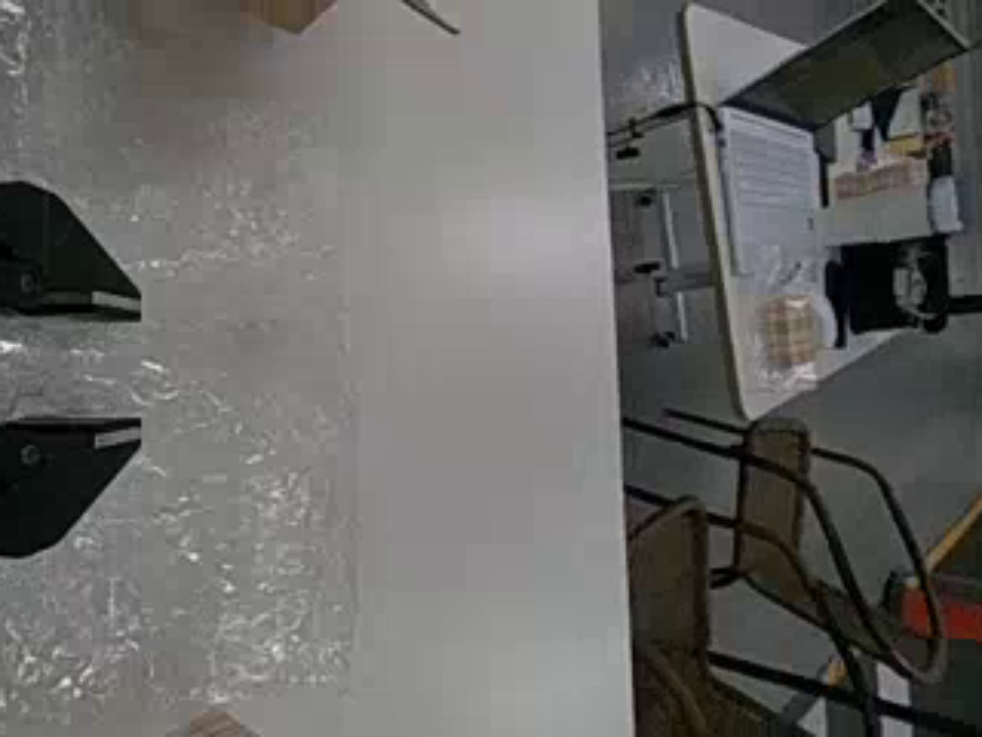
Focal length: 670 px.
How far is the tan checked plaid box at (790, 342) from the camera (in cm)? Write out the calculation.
Actual span ≈ 10.1 cm
Edges: (790, 299), (790, 366)
Span in the image = 366 - 299 = 67 px
Distance = focal length × actual span / span in the image = 670 × 10.1 / 67 = 101.0 cm
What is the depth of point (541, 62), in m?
0.493
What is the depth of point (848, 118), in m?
1.340
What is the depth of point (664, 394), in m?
2.210
